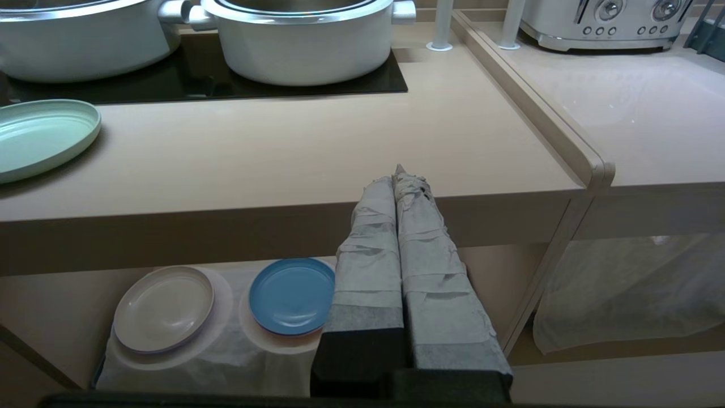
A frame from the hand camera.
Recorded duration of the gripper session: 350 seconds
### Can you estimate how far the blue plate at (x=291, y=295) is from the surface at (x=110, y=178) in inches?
17.5 in

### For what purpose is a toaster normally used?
A toaster is normally used to brown slices of bread with heat.

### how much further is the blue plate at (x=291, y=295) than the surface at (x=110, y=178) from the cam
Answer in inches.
13.9 in

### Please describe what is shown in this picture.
The picture shows a kitchen-like setting with pots and a toaster on a light countertop, plates on a lower surface, and a gripper with two wrapped fingers in the foreground.

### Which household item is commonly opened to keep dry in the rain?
An umbrella

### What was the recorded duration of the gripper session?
The recorded duration was 350 seconds.

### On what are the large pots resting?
The large pots are resting on a black cooktop.

